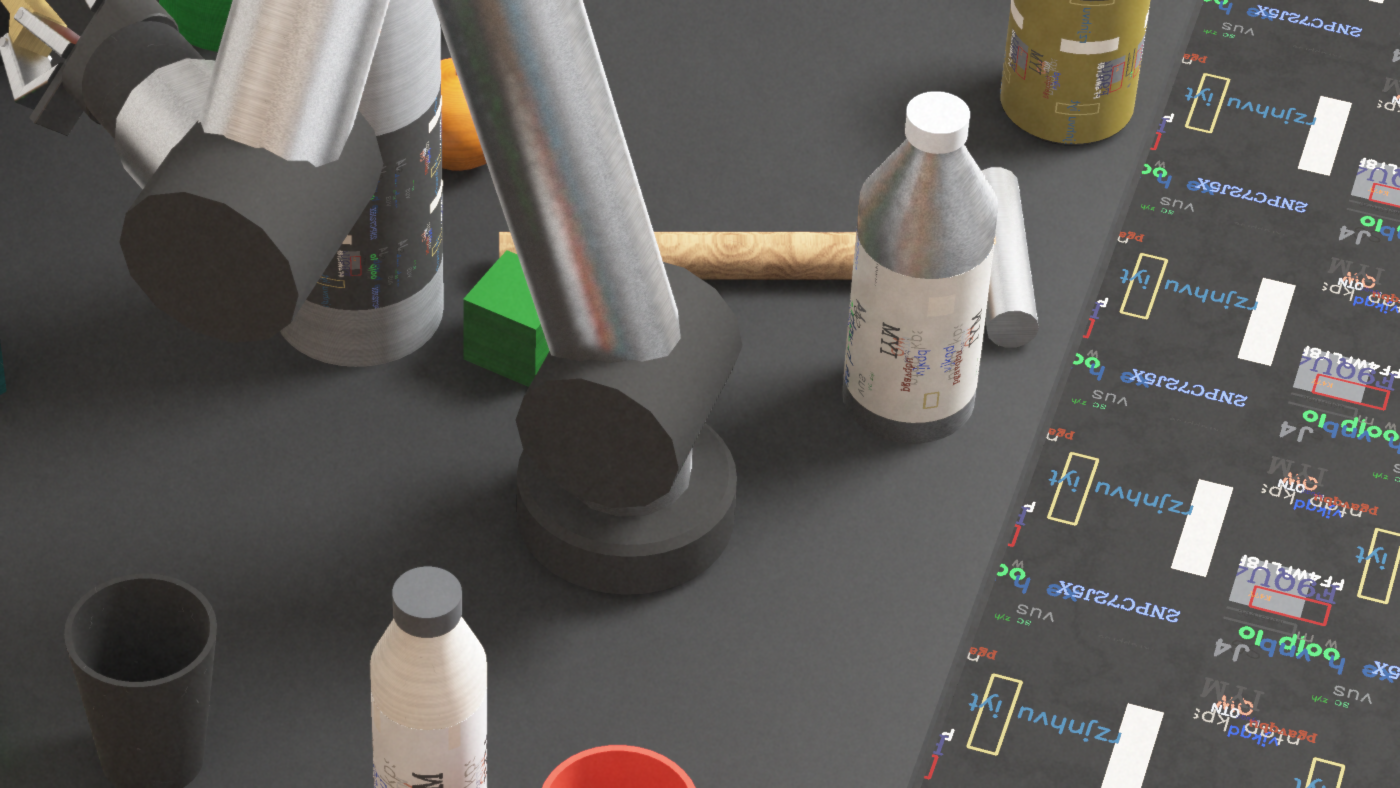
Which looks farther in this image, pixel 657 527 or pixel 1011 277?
pixel 1011 277

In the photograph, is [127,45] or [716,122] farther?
[716,122]

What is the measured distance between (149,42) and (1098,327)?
161.0cm

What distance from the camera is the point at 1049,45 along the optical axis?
2.12 metres

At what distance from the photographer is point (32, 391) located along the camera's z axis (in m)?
2.00

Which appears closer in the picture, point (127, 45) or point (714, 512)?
point (127, 45)

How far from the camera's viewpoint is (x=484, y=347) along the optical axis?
2019 millimetres

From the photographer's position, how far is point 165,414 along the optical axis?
1997mm

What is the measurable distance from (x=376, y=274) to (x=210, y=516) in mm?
148

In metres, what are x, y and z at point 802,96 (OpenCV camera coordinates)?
(0.057, -0.164, 2.189)

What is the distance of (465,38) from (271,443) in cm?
32.8

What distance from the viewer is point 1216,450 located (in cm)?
314.2

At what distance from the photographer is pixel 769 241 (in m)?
2.07

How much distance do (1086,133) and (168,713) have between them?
0.65m

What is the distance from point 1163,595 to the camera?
3.03 metres

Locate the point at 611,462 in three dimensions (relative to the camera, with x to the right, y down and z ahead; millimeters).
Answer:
(-42, 32, 1866)

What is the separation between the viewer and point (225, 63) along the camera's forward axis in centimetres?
165.9
